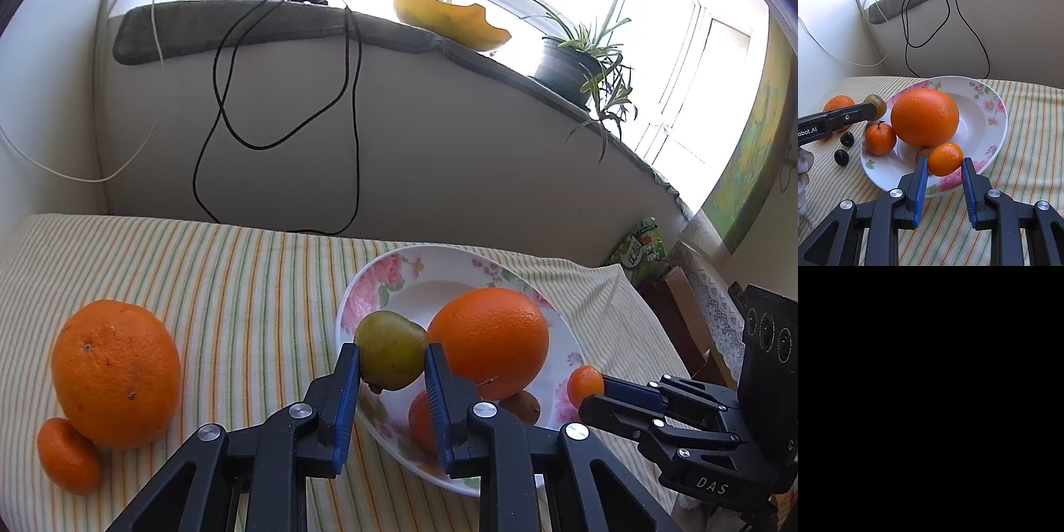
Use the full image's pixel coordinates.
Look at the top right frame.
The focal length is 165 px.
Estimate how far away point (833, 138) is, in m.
0.264
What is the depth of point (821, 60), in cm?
38.6
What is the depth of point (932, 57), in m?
0.494
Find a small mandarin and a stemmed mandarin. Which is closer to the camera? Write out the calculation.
Small mandarin: at (945, 158), depth ~ 11.3 cm
Stemmed mandarin: at (880, 138), depth ~ 16.2 cm
Comparison: 11.3 < 16.2
Closer: small mandarin
